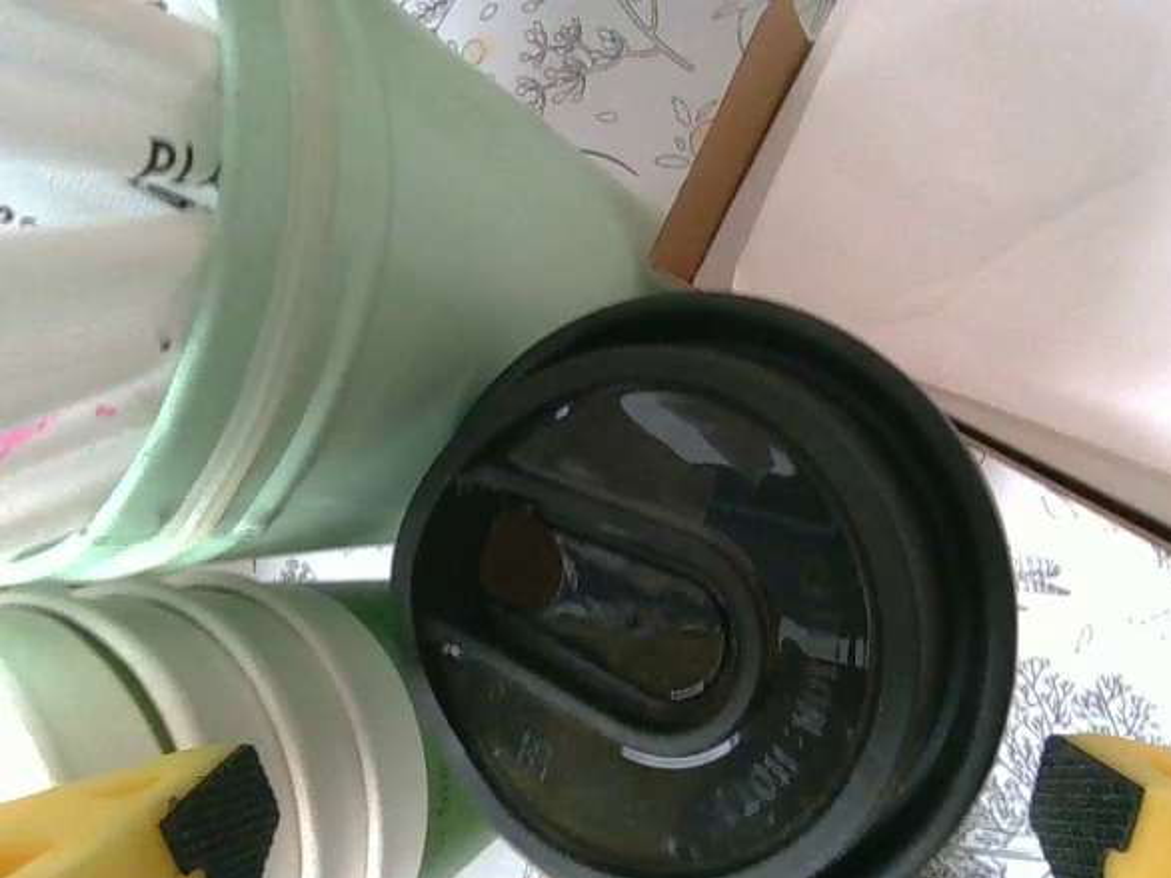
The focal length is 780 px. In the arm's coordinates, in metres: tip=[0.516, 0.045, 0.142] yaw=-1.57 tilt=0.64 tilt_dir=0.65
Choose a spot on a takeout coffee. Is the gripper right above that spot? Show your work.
Takeout coffee: pixel (700, 641)
Spot straight below the gripper: (664, 770)
Gap right in the picture ≈ 0.004 m
Gap up in the picture ≈ 0.016 m
Picture right, in the arm's axes = (cos(yaw), sin(yaw)) = (cos(-1.57), sin(-1.57)) = (0.001, -1.000)
Picture up, in the arm's axes = (-sin(yaw), cos(yaw)) = (1.000, 0.001)
Move = gap right · picture right + gap up · picture up = 0.004 · (0.001, -1.000) + 0.016 · (1.000, 0.001) = (0.016, -0.004) m
Goal = tip + move = (0.516, 0.045) + (0.016, -0.004) = (0.532, 0.041) m
Length of the move = √(0.016² + (-0.004)²) = 0.016 m
Lined up (within 0.02 m)? 0.016 < 0.02, so yes
